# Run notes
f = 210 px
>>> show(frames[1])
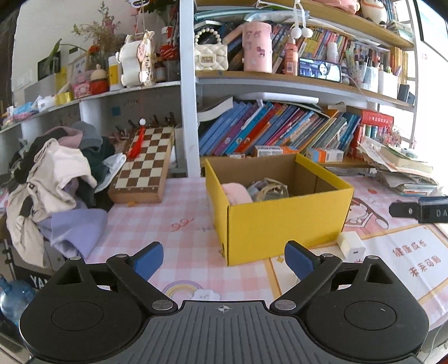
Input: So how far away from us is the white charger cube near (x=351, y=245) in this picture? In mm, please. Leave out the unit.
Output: 319
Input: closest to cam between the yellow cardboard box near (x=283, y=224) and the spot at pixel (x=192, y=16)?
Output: yellow cardboard box near (x=283, y=224)
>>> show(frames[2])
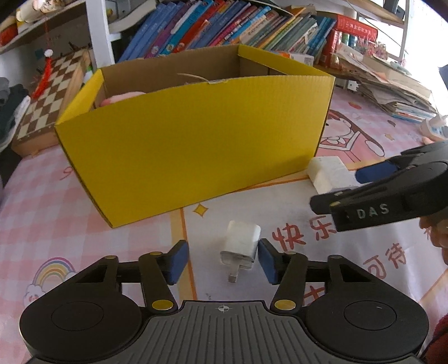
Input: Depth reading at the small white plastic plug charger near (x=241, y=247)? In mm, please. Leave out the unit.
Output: 144
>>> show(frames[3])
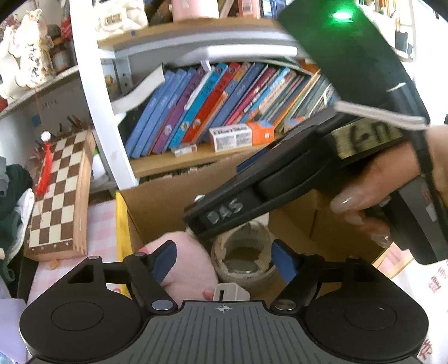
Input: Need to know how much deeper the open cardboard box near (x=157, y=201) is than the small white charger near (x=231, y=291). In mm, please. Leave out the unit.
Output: 76
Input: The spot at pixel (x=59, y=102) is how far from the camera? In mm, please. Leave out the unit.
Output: 482
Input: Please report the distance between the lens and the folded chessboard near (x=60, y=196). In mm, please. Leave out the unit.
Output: 298
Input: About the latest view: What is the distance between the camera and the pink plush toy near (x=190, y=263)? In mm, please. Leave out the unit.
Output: 208
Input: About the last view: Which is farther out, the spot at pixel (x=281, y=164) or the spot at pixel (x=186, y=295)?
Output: spot at pixel (x=186, y=295)
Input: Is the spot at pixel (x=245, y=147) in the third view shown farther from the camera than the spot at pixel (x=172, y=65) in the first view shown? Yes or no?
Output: No
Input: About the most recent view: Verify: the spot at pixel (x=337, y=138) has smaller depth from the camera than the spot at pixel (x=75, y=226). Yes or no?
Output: Yes
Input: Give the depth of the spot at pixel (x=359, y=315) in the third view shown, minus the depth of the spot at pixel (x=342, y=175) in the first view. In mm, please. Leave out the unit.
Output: -644
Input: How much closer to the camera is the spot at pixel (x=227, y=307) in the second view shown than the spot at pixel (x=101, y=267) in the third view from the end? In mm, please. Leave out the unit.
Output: 21
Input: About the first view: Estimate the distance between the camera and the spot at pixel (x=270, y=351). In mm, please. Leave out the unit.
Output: 41
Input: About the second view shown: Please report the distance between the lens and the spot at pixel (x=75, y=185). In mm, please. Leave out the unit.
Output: 227
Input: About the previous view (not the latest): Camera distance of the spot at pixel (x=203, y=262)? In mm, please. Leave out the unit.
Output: 164
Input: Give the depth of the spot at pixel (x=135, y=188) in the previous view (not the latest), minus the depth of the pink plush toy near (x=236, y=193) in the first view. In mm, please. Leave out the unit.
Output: -249
